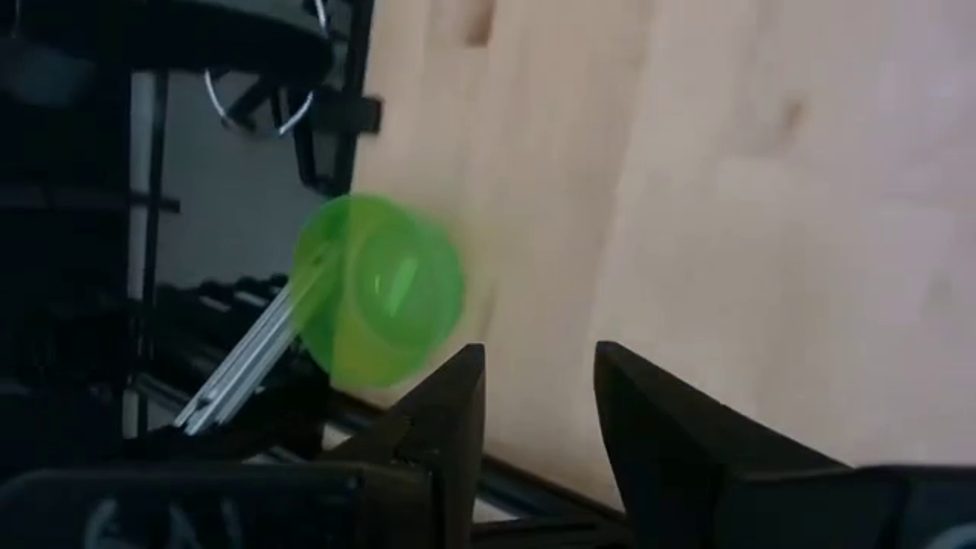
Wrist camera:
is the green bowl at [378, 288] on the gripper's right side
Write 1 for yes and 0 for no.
0
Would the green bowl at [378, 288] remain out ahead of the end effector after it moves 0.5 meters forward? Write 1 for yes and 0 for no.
0
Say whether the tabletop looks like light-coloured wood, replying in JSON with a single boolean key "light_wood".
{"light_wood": true}
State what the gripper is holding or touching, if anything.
The gripper isn't holding anything.
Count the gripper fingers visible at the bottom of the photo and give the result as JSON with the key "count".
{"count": 2}
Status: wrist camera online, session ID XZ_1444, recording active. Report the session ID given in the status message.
XZ_1444
